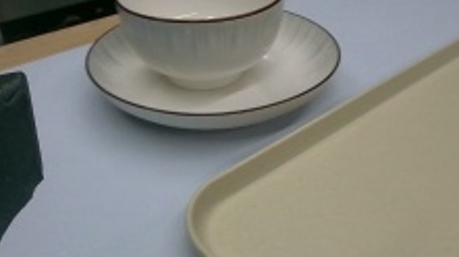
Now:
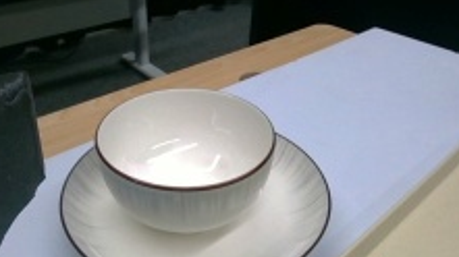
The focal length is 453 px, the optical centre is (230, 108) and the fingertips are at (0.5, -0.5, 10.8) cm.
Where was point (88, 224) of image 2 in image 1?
[115, 83]
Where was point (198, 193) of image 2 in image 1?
[207, 26]
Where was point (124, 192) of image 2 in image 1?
[141, 36]
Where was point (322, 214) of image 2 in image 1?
[331, 65]
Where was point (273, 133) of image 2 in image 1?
out of view
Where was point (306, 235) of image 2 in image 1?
[313, 79]
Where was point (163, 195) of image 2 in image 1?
[175, 30]
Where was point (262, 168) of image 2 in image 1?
[269, 10]
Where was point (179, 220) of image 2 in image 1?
[191, 55]
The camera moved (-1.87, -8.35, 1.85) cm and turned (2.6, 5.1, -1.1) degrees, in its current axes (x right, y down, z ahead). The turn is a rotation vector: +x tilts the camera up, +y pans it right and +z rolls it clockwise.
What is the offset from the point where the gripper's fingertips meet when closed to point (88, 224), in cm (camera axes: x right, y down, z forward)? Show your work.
Same point in image 1: (115, 83)
Lens distortion: small
Corrected for the turn = (115, 83) rotated by (-2.6, -5.1, 1.1) degrees = (72, 101)
Shift in y = 101 - 224 = -123 px
Pixels from centre = 101 - 108 = -7 px
Depth = (focal length * move down - pixels from centre * move ahead) / shift = (453 * (-8.35) - (-7) * 1.85) / (-123) = (-3782.55 - (-12.95)) / (-123) = -3769.6 / (-123) = 30.6 cm
Right of the camera: about -9.7 cm
Down from the camera: about 8.0 cm
From the fingertips = (right, down, depth) - fingertips = (-9.7, 8.0, 30.6) - (0.5, -0.5, 10.8) = (-10.2, 8.5, 19.8) cm
If I closed now, would that point be between the fingertips? no
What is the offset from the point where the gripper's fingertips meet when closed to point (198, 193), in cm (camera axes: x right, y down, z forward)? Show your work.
Same point in image 1: (207, 26)
Lens distortion: small
Corrected for the turn = (207, 26) rotated by (-2.6, -5.1, 1.1) degrees = (168, 46)
Shift in y = 46 - 193 = -147 px
Pixels from centre = 46 - 108 = -62 px
Depth = (focal length * move down - pixels from centre * move ahead) / shift = (453 * (-8.35) - (-62) * 1.85) / (-147) = (-3782.55 - (-114.7)) / (-147) = -3667.85 / (-147) = 25.0 cm
Right of the camera = (x - centre x) * depth / focal length = (198 - 230) * 25.0 / 453 = -1.8 cm
Down from the camera = (y - centre y) * depth / focal length = (193 - 108) * 25.0 / 453 = 4.7 cm
From the fingertips = (right, down, depth) - fingertips = (-1.8, 4.7, 25.0) - (0.5, -0.5, 10.8) = (-2.3, 5.2, 14.2) cm
If I closed now, would that point be between the fingertips? no
